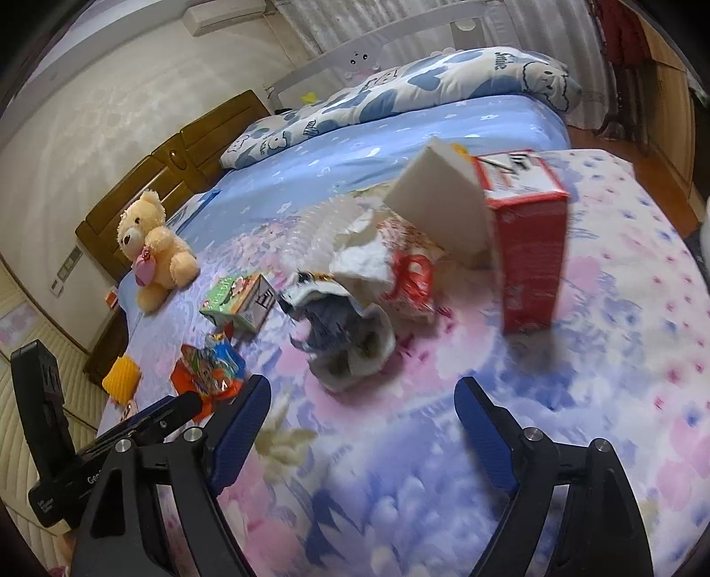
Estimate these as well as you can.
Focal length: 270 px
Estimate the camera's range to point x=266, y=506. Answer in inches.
5.1
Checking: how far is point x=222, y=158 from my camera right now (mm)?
1609
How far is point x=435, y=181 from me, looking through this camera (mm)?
133
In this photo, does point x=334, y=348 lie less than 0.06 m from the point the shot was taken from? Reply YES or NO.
NO
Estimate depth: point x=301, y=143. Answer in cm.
113.6
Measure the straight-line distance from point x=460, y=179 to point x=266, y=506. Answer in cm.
22.2
